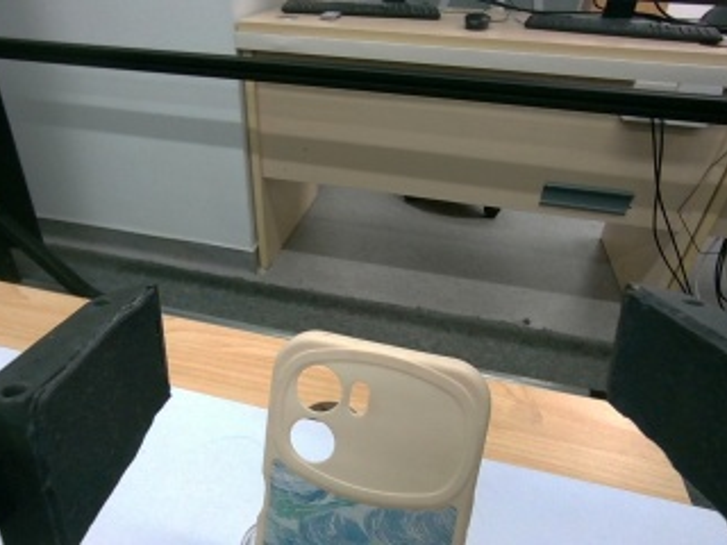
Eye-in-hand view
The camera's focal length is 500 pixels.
Point to a cream phone case, then give the depth in feet.
Answer: (375, 448), 0.6 feet
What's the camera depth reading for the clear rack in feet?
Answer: I can't spot any clear rack.
Is the spot at pixel (375, 316) nearer the camera than the wooden desk located at (498, 146), or is it the reverse?
Answer: The wooden desk located at (498, 146).
What's the camera's distance to the black bar located at (407, 78) in feet?
Answer: Approximately 2.9 feet.
What's the distance between the spot at pixel (553, 175) and the spot at pixel (64, 32) in feet?
Answer: Approximately 4.4 feet.
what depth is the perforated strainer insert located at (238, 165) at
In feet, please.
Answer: I can't answer that: there isn't a perforated strainer insert in the photo.
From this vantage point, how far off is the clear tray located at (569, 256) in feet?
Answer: The camera can't see the clear tray from here.
I want the one farther from the camera, the spot at pixel (287, 475) or the spot at pixel (298, 264).
Answer: The spot at pixel (298, 264).
